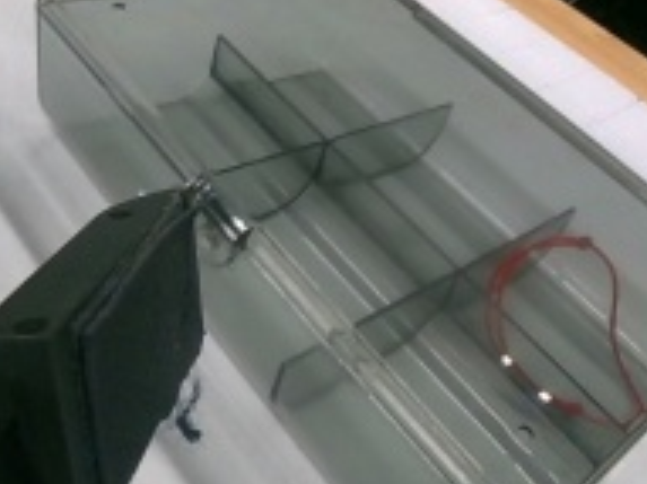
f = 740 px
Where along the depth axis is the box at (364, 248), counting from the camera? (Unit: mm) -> approx. 229 mm
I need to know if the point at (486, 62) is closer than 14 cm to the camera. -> no
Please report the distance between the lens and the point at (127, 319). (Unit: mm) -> approx. 79 mm
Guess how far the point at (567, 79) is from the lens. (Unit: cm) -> approx. 35.5 cm
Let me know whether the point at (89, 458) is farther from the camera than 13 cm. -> no
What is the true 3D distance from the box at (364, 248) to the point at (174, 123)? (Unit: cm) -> approx. 7.7 cm
